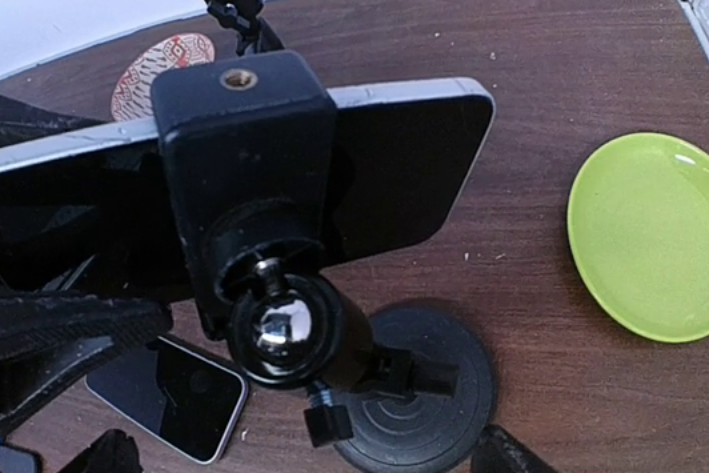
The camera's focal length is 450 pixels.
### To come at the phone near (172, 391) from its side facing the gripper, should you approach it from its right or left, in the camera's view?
right

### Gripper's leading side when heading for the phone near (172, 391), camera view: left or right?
left

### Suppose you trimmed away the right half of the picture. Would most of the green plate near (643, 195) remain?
no

